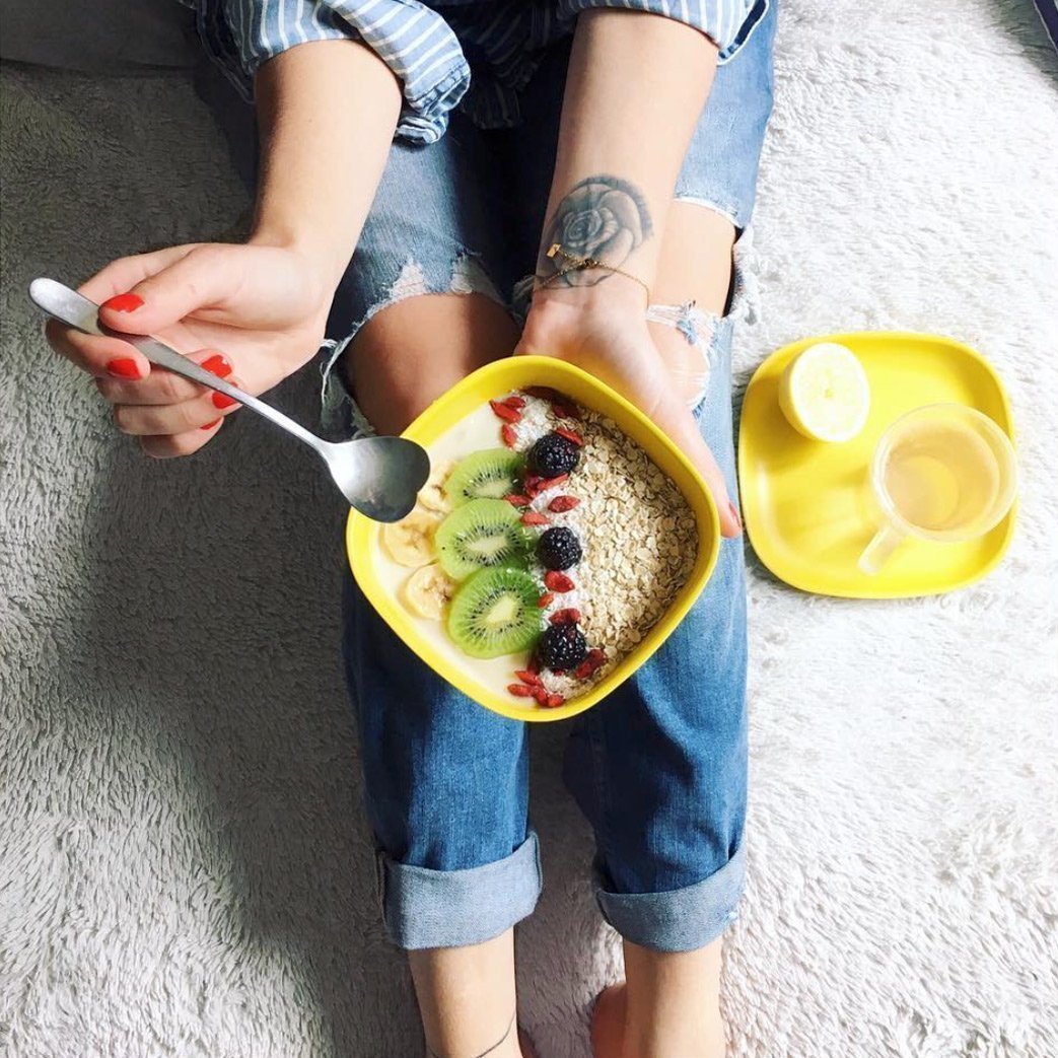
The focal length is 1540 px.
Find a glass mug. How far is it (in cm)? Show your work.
Location: (938, 478)
Edge pixels: (858, 563), (995, 425)
Apparent size = sqrt((995 - 858)**2 + (563 - 425)**2) = 194 px
Real size ~ 11.1 cm
Depth = focal length * real size / apparent size = 1540 * 11.1 / 194 = 88.1 cm
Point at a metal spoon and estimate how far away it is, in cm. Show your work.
Location: (347, 463)
Edge pixels: (29, 285), (414, 494)
Apparent size = sqrt((414 - 29)**2 + (494 - 285)**2) = 438 px
Real size ~ 20.0 cm
Depth = focal length * real size / apparent size = 1540 * 20.0 / 438 = 70.3 cm
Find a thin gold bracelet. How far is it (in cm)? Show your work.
Location: (583, 267)
Edge pixels: (547, 255), (649, 288)
Apparent size = sqrt((649 - 547)**2 + (288 - 255)**2) = 107 px
Real size ~ 5.3 cm
Depth = focal length * real size / apparent size = 1540 * 5.3 / 107 = 76.3 cm
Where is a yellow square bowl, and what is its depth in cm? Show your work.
Location: (587, 398)
Edge pixels: (441, 674), (619, 398)
Apparent size = sqrt((619 - 441)**2 + (674 - 398)**2) = 328 px
Real size ~ 15.1 cm
Depth = focal length * real size / apparent size = 1540 * 15.1 / 328 = 70.9 cm
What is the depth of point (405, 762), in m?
0.769
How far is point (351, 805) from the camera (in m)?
0.895
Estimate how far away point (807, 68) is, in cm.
96.2
